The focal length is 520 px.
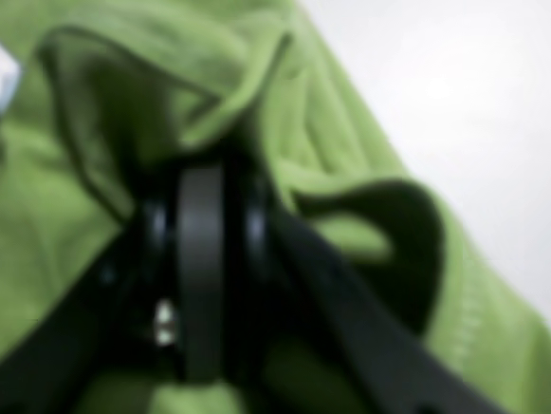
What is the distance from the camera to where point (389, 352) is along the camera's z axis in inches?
2.67

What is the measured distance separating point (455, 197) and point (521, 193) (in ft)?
0.047

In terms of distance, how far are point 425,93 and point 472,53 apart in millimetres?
14

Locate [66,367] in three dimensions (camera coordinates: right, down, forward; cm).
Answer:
(-2.6, 2.0, 6.2)

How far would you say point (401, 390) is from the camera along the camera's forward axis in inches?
2.43

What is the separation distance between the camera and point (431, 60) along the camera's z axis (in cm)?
12.8

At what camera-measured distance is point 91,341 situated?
2.64 inches

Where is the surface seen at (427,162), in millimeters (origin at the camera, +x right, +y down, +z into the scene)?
(34, -10, 125)

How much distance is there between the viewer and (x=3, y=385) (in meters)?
0.058

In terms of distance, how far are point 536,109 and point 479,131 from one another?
13mm

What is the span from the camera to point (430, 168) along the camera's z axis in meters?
0.125

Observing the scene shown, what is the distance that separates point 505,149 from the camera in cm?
12.5

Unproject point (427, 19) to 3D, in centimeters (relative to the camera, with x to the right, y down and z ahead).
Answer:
(3.5, -4.4, 12.9)

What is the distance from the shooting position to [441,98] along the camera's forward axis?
12.7 centimetres

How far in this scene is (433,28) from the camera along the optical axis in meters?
0.129
